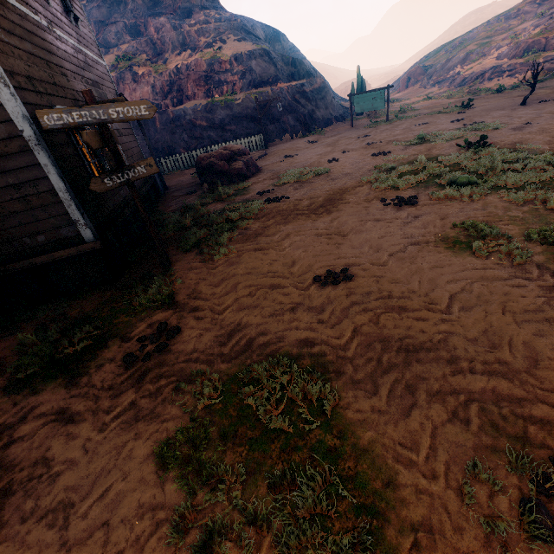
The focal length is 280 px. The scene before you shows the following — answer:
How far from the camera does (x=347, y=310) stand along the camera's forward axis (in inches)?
154

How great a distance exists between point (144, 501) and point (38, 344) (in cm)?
341

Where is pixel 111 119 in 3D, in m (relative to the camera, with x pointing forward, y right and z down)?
(4.58, -2.74, -2.60)

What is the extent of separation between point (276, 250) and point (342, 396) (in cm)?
347

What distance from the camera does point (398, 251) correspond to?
4984mm

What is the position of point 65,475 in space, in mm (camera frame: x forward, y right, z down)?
(2613, -1997, 1874)

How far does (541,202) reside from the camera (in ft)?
17.9

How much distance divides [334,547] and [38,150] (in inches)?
249

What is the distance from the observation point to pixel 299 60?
25156 mm

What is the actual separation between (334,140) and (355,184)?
10032 millimetres

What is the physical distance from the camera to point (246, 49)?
24109mm

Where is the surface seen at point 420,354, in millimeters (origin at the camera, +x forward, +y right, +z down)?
(3053, 1579, 854)

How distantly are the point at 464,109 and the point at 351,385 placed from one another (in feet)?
71.0

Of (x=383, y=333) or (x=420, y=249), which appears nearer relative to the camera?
(x=383, y=333)

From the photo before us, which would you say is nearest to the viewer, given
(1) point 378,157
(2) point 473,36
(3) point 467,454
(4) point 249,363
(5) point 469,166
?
(3) point 467,454

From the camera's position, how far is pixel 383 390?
275cm

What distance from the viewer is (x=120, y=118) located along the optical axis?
4617 mm

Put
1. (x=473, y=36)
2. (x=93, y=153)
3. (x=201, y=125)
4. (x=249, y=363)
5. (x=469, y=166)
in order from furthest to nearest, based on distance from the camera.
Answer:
(x=473, y=36) → (x=201, y=125) → (x=469, y=166) → (x=93, y=153) → (x=249, y=363)

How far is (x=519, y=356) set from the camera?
9.22ft

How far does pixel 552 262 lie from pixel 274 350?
4.10 metres

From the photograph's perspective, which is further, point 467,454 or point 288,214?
point 288,214

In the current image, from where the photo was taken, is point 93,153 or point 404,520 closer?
point 404,520

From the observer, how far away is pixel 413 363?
297 cm
